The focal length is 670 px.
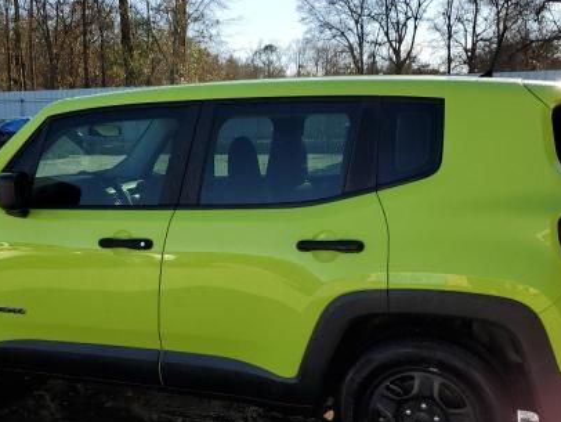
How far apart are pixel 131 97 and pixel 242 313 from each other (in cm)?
122

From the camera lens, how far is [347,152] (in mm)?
2897

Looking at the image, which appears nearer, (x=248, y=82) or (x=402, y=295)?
(x=402, y=295)

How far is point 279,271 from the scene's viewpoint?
2832mm

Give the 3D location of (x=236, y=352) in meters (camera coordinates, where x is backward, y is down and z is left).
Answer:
(-2.99, 0.63, 0.20)

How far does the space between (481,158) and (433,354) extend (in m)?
0.82

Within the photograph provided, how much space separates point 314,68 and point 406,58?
298 inches

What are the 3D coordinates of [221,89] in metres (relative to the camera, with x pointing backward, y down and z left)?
(-3.18, -0.57, 0.28)

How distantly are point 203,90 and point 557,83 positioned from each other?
1521 mm

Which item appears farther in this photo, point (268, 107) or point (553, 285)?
point (268, 107)

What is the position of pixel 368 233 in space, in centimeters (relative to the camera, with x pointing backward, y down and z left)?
(-275, 9, -35)

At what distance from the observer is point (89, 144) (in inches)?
134

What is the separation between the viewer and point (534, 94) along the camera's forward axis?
110 inches

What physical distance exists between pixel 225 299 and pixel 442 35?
56.0m

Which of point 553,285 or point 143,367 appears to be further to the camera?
point 143,367

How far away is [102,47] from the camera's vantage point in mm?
35469

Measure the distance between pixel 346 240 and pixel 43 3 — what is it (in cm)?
3768

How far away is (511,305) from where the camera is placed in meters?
2.62

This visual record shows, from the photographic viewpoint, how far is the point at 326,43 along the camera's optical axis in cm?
5730

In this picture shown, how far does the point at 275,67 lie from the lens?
54765mm

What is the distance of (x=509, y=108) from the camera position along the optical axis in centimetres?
278
